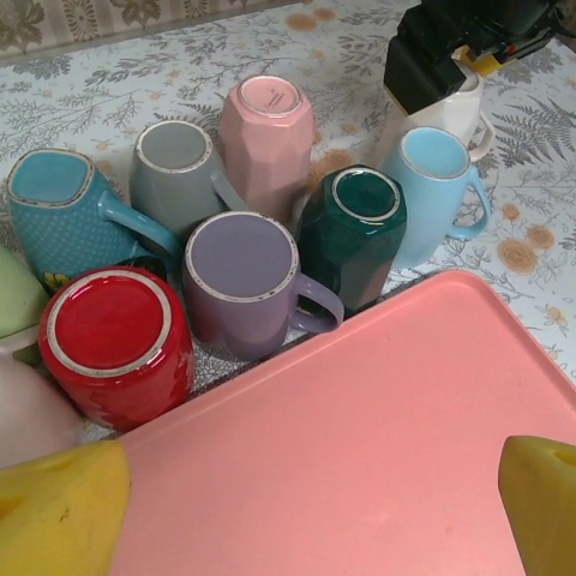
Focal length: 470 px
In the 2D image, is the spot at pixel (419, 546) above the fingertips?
no
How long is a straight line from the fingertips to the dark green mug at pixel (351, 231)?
22.5 cm
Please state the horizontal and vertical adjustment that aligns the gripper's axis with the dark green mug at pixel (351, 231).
right by 2.7 cm; down by 2.8 cm
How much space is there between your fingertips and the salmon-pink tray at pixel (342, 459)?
25.5 cm
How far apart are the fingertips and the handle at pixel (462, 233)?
38.2 cm
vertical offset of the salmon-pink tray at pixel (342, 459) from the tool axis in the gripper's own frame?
down by 18.2 cm
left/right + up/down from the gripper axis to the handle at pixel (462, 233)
right by 14.4 cm; down by 7.2 cm
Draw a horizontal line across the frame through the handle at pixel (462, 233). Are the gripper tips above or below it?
below
